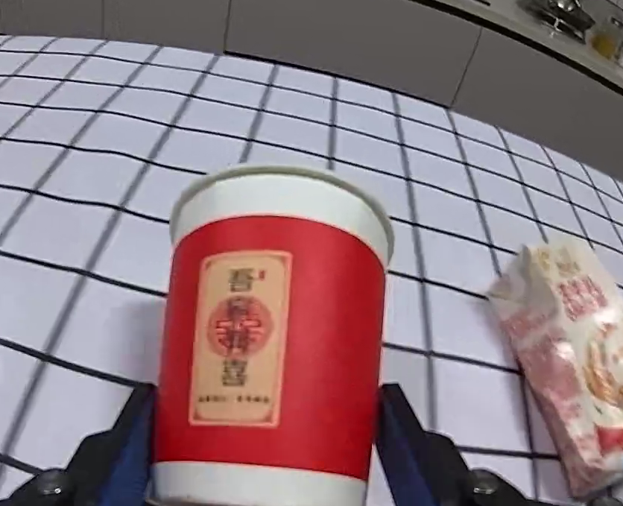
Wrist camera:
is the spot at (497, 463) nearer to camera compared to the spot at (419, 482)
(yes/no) No.
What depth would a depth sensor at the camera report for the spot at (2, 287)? About 5.9 in.
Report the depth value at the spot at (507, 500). About 2.7 in.
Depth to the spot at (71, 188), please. About 7.7 in.
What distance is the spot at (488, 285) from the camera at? About 8.5 in.
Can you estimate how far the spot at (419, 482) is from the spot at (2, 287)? About 6.4 in.
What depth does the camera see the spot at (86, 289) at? About 6.3 in.
